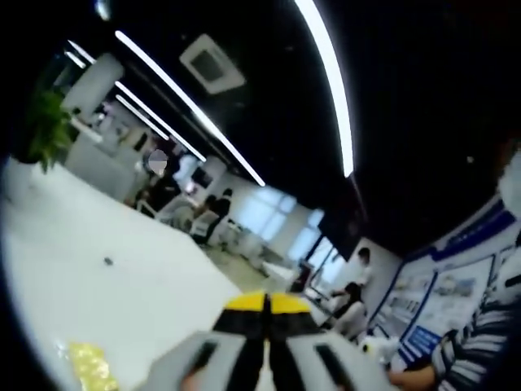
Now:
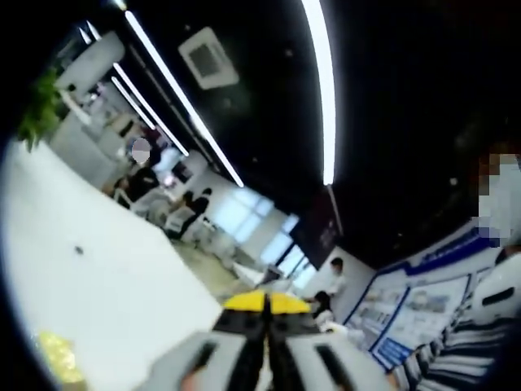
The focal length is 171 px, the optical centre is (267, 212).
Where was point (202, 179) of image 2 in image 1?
[222, 182]
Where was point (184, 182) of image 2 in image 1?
[205, 187]
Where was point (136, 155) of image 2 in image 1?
[153, 166]
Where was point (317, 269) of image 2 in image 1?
[347, 260]
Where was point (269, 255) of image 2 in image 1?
[297, 251]
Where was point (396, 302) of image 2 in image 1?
[424, 289]
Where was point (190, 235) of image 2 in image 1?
[216, 238]
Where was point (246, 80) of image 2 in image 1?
[252, 81]
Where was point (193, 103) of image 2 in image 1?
[203, 109]
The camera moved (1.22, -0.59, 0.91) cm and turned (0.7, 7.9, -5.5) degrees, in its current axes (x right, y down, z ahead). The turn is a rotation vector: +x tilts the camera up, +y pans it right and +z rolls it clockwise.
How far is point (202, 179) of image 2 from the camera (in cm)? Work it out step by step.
Match in image 1: (222, 182)
Lens distortion: small
With the camera's turn undone = (222, 182) rotated by (-0.7, -7.9, 5.5) degrees = (199, 177)
Shift in x = 199 − 202 = -3 px, too small to triangulate
Estimated depth ≈ 596.0 cm
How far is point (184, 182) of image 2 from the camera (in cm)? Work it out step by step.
Match in image 1: (205, 187)
Lens distortion: too large to triangulate
Estimated depth ≈ 340.8 cm
